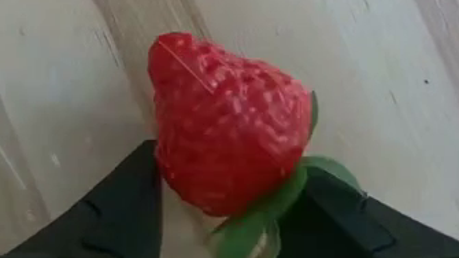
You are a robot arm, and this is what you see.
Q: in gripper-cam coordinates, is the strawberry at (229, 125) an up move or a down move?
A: up
